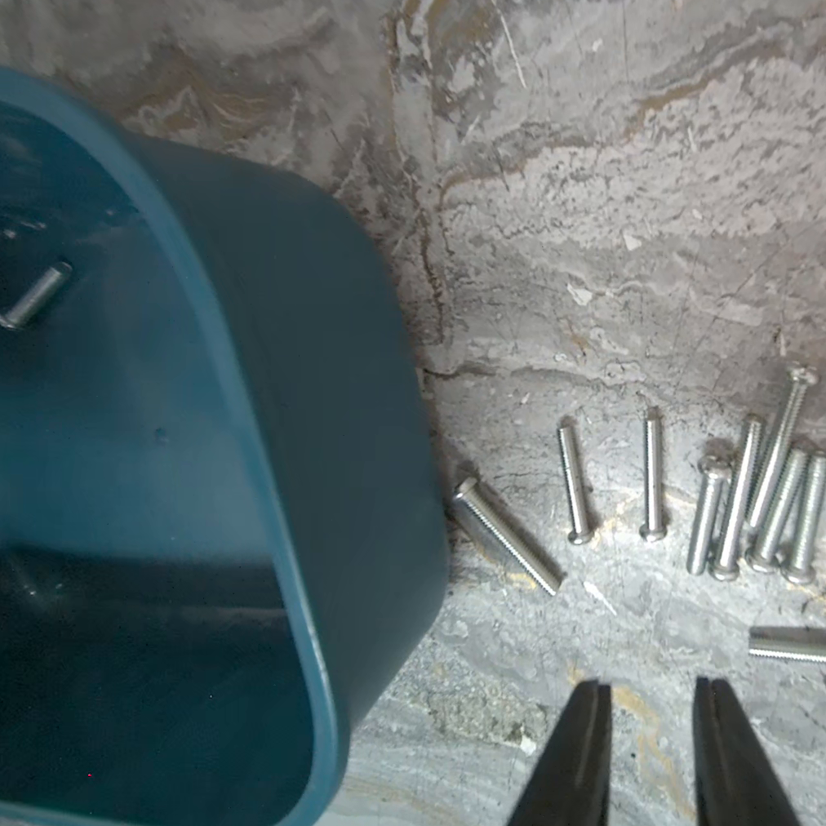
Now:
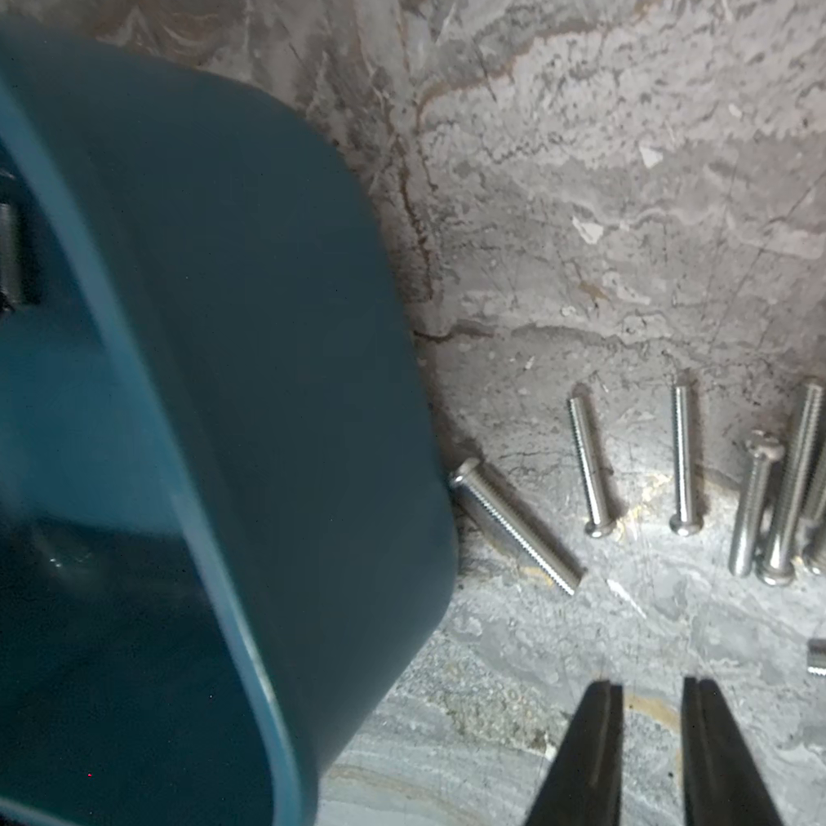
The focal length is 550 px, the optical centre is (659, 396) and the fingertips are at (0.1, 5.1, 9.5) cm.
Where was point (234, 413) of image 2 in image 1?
[303, 436]
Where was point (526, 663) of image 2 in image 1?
[508, 661]
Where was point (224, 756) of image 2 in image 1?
[231, 748]
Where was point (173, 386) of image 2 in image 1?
[268, 414]
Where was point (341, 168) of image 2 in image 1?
[369, 233]
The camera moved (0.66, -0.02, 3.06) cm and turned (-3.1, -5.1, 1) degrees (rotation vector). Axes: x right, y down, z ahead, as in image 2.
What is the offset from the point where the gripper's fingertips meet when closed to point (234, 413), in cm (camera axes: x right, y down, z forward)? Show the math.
In image 1: (303, 436)
Lens distortion: small
Without the rotation = (303, 436) rotated by (3.1, 5.1, -1) degrees = (370, 410)
Disparity in x = 370 - 234 = 136 px
Pixels from centre = 370 - 659 = -289 px
Depth = (focal length * move right - pixels from centre * move ahead) / disparity = (550 * 0.66 - (-289) * 3.06) / 136 = (363 - (-884.34)) / 136 = 1247.34 / 136 = 9.2 cm
Right of the camera = (x - centre x) * depth / focal length = (234 - 659) * 9.2 / 550 = -7.1 cm
Down from the camera = (y - centre y) * depth / focal length = (413 - 396) * 9.2 / 550 = 0.3 cm
From the fingertips = (right, down, depth) - fingertips = (-7.1, 0.3, 9.2) - (0.1, 5.1, 9.5) = (-7.2, -4.8, -0.3) cm
Between the fingers? no
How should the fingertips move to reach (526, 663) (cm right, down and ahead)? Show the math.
In image 1: (508, 661)
Lens distortion: small
Without the rotation = (508, 661) rotated by (3.1, 5.1, -1) degrees = (567, 623)
Disparity in x = 567 - 526 = 41 px
Pixels from centre = 567 - 659 = -92 px
Depth = (focal length * move right - pixels from centre * move ahead) / disparity = (550 * 0.66 - (-92) * 3.06) / 41 = (363 - (-281.52)) / 41 = 644.52 / 41 = 15.7 cm
Right of the camera: about -3.8 cm
Down from the camera: about 7.1 cm
From the fingertips = (right, down, depth) - fingertips = (-3.8, 7.1, 15.7) - (0.1, 5.1, 9.5) = (-3.9, 2.0, 6.2) cm
Between the fingers? no
